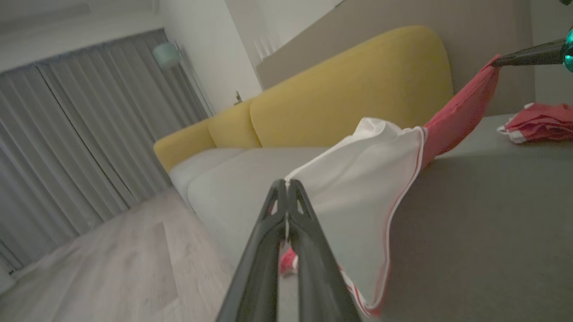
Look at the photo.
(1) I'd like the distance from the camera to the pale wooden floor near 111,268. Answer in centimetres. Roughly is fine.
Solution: 146 cm
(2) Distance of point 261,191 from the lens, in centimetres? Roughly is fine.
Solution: 71 cm
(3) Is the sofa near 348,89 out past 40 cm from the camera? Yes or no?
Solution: Yes
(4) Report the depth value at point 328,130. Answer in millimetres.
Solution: 942 mm
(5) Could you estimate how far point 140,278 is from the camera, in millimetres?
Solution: 1198 mm
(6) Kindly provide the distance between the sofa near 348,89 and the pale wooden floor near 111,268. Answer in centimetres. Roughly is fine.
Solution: 186 cm
